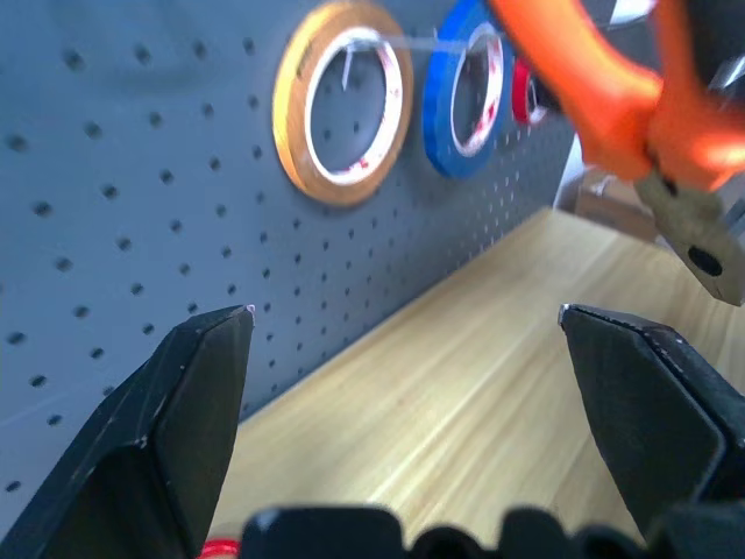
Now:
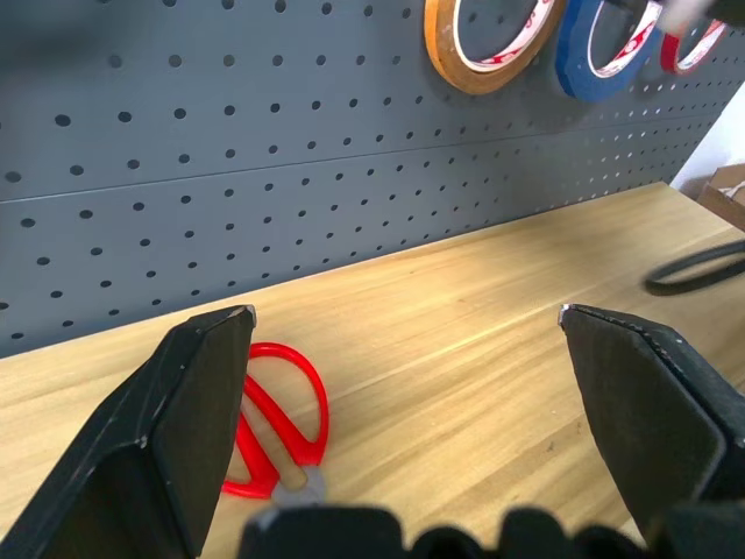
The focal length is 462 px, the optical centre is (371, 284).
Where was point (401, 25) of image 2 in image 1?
[256, 164]
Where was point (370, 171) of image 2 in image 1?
[267, 306]
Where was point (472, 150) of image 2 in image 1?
[366, 248]
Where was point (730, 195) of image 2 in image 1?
[600, 191]
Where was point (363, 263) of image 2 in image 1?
[287, 395]
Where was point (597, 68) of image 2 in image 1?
[464, 146]
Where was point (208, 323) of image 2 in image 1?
on the gripper
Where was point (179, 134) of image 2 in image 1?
[28, 356]
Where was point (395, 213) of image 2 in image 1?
[306, 333]
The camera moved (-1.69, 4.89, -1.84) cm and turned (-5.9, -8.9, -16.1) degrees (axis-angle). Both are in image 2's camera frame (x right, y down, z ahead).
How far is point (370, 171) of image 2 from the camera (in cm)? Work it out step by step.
Match in image 1: (267, 306)
Lens distortion: small
Corrected for the turn = (267, 306) rotated by (5.9, 8.9, 16.1) degrees = (344, 240)
Shift in y = 240 - 171 = 69 px
Pixels from centre = 240 - 284 = -44 px
Depth = (focal length × move down - pixels from centre × move ahead) / shift = (462 × 4.89 - (-44) × (-1.84)) / 69 = (2259.18 - 80.96) / 69 = 2178.22 / 69 = 31.6 cm
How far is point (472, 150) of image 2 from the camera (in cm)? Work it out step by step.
Match in image 1: (366, 248)
Lens distortion: small
Corrected for the turn = (366, 248) rotated by (5.9, 8.9, 16.1) degrees = (455, 210)
Shift in y = 210 - 150 = 60 px
Pixels from centre = 210 - 284 = -74 px
Depth = (focal length × move down - pixels from centre × move ahead) / shift = (462 × 4.89 - (-74) × (-1.84)) / 60 = (2259.18 - 136.16) / 60 = 2123.02 / 60 = 35.4 cm
